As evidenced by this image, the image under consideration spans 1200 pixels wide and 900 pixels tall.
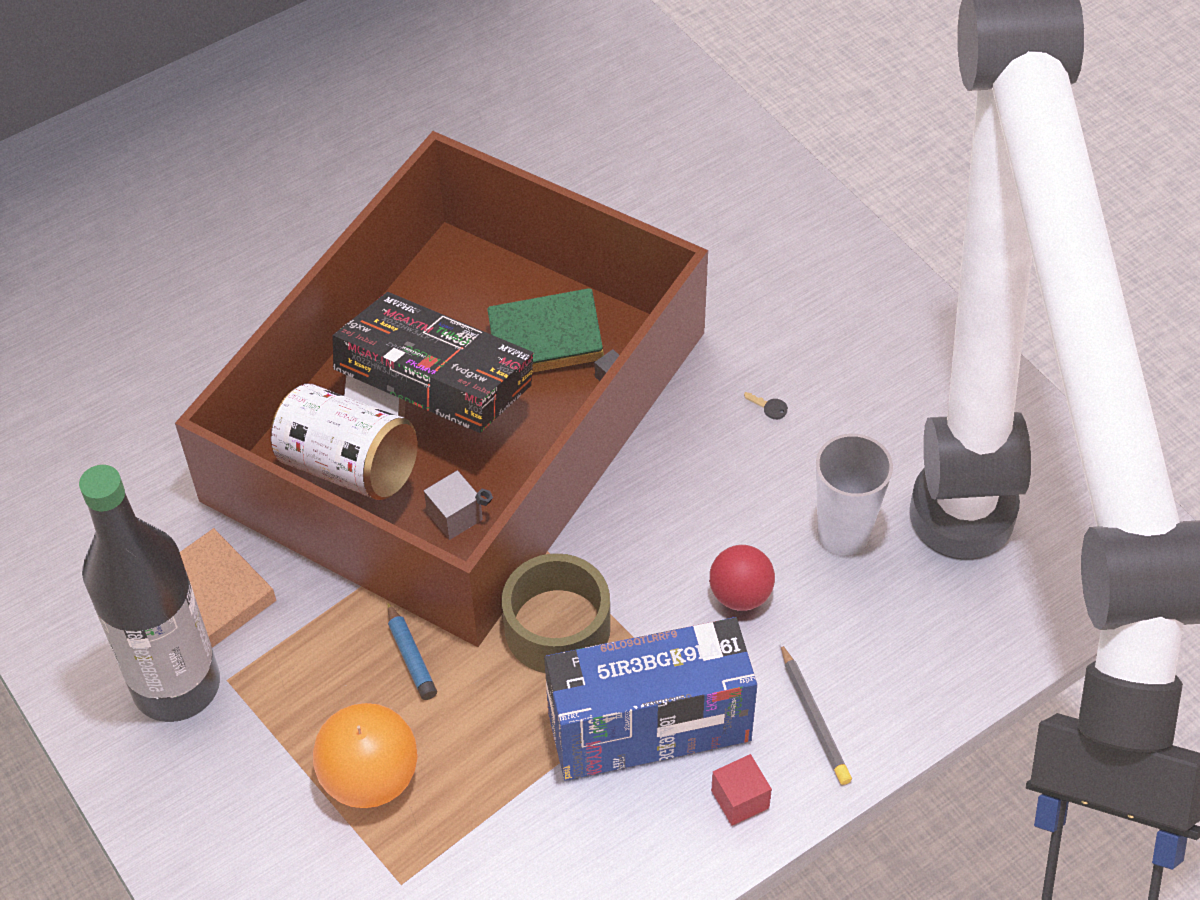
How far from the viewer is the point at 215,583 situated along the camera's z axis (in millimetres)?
1750

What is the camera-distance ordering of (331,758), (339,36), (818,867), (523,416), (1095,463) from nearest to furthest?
1. (1095,463)
2. (331,758)
3. (523,416)
4. (339,36)
5. (818,867)

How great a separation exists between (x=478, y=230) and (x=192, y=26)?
0.41 m

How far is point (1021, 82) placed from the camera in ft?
4.79

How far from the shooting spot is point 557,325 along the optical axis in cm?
188.6

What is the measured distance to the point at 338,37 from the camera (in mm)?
2174

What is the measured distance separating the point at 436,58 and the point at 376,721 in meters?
0.83

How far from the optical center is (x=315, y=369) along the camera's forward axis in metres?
1.90

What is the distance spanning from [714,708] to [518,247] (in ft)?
1.87

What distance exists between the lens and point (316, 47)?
2.17 m

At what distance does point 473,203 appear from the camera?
1963 mm

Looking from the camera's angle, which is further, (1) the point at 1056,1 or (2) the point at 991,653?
(2) the point at 991,653

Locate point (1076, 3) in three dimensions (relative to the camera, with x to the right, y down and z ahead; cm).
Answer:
(34.5, -32.4, 146.4)

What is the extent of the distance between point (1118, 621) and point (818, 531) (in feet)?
1.45

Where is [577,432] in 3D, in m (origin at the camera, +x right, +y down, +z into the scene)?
(-0.019, -0.015, 1.726)

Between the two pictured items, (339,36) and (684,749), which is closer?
(684,749)

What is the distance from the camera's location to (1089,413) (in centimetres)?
140.5
